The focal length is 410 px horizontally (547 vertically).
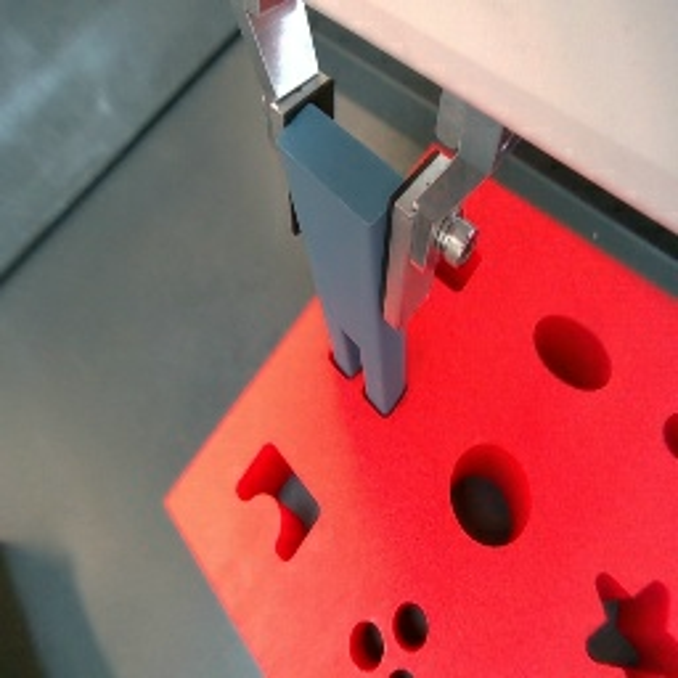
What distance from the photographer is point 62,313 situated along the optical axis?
33.9cm

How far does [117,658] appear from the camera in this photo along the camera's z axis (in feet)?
0.79

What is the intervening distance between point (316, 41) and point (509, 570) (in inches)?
14.80

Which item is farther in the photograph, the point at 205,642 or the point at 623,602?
the point at 205,642

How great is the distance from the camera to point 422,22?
0.256 feet

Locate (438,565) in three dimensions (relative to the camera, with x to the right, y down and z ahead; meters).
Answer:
(0.047, 0.075, 0.182)

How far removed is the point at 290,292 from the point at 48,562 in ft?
0.69

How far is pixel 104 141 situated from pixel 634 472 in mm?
441

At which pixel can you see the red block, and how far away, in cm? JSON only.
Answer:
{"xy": [385, 464], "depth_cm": 20.2}

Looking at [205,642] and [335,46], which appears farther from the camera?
[335,46]

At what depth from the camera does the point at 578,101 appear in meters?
0.06

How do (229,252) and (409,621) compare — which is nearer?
(409,621)

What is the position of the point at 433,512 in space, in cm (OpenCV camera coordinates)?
(4.7, 6.0, 19.0)

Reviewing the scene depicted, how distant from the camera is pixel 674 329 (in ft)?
0.64

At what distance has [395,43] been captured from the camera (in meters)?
0.09

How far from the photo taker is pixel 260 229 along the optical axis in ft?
1.08

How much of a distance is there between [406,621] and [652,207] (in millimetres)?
188

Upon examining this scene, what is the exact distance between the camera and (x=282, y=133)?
0.12 metres
